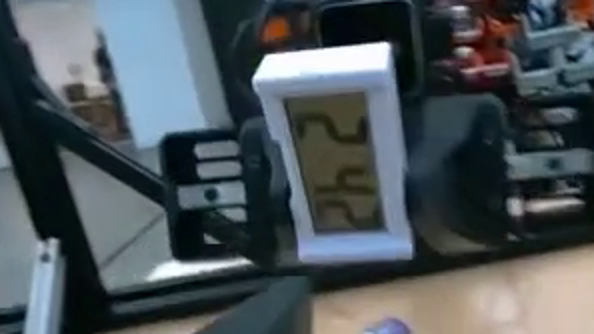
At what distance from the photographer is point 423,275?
638mm

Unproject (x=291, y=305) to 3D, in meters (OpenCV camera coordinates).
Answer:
(-0.001, 0.020, 0.093)

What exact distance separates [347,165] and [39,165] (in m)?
0.56

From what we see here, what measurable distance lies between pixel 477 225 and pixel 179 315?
0.50 meters

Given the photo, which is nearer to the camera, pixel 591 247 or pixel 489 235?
pixel 489 235

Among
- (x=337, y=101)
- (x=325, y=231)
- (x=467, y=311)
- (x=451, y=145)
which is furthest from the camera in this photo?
(x=467, y=311)

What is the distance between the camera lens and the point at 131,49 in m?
4.94

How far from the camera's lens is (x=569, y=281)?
0.54 metres

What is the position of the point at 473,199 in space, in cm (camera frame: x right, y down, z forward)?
(6.5, 1.2, 23.3)

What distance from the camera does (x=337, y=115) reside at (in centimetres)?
16.2

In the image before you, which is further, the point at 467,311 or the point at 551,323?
the point at 467,311

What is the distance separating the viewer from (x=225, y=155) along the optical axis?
27.6 centimetres

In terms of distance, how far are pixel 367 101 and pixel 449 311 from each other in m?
0.43

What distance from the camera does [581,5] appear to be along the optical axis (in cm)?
201.3

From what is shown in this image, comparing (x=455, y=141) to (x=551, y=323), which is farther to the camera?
(x=551, y=323)

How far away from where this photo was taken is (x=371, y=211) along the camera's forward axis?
0.566 ft

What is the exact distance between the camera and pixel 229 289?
680 millimetres

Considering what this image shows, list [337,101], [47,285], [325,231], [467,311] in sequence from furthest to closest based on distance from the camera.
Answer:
[47,285] → [467,311] → [325,231] → [337,101]

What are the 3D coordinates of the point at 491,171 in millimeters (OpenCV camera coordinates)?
(73, 1, 234)

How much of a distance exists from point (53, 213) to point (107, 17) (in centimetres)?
452.8

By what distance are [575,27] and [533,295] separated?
171.0 cm

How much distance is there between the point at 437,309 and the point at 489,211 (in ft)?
1.13

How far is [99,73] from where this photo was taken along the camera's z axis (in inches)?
196.28
